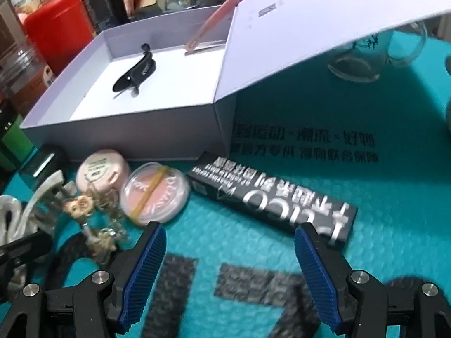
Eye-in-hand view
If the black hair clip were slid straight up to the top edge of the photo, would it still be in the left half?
Yes.

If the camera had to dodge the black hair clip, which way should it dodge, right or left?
Right.

